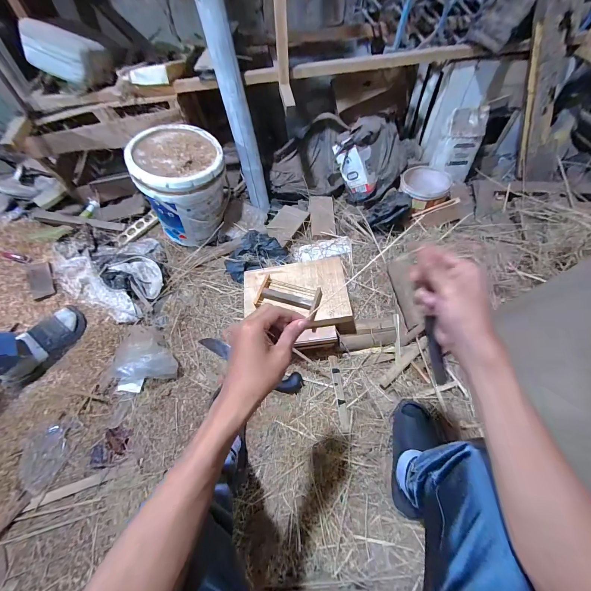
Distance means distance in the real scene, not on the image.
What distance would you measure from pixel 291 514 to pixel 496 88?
4.859 ft

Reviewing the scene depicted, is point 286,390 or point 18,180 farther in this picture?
point 18,180

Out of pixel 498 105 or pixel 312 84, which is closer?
pixel 498 105

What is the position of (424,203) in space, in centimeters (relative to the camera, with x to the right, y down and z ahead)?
(46.5, -33.4, 100.5)

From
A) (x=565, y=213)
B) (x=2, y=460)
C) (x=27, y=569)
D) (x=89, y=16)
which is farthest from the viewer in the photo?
(x=89, y=16)

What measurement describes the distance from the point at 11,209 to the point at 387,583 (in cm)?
181.3

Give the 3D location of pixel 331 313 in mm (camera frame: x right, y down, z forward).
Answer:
(96, 48, 732)

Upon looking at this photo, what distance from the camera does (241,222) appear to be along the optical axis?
1.123m

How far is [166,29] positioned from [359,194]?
1.050m

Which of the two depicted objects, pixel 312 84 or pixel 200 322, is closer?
pixel 200 322

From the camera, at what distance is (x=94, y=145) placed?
3.230ft

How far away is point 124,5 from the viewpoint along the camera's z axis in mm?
1097

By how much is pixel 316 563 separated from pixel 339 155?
1284 millimetres

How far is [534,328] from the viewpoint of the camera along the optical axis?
767mm

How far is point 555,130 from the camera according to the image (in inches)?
45.33

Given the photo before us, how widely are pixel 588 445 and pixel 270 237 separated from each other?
1040 mm

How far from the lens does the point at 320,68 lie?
38.90 inches

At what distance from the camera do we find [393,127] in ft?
3.742

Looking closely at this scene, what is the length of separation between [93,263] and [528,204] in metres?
1.578

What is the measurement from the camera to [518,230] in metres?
0.980

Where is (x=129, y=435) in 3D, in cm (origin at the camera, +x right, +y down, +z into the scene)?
(-45.4, 38.5, 76.1)

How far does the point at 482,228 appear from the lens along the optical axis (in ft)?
3.283

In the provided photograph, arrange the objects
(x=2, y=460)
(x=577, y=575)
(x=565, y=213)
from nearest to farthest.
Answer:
(x=577, y=575) → (x=2, y=460) → (x=565, y=213)
